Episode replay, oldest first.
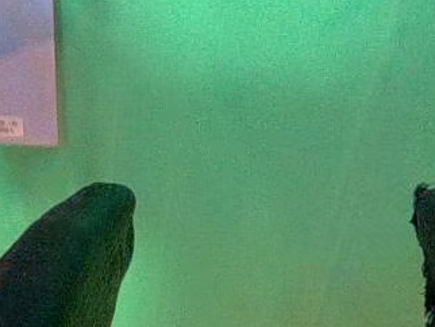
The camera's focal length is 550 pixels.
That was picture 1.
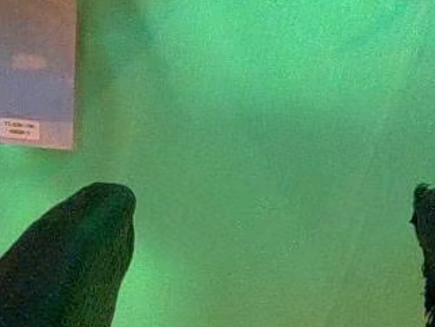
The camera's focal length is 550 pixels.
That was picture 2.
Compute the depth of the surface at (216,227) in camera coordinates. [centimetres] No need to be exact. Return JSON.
{"value_cm": 22}
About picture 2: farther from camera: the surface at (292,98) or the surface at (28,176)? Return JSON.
{"value": "surface at (28,176)"}
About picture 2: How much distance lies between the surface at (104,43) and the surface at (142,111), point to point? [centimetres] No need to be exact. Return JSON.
{"value_cm": 4}
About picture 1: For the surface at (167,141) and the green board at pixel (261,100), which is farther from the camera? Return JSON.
{"value": "surface at (167,141)"}
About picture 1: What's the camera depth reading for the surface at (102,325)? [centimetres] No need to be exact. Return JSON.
{"value_cm": 9}
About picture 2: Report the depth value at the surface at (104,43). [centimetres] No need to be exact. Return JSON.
{"value_cm": 24}
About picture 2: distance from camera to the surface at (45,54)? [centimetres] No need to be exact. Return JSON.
{"value_cm": 25}
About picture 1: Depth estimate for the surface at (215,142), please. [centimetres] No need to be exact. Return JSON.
{"value_cm": 20}
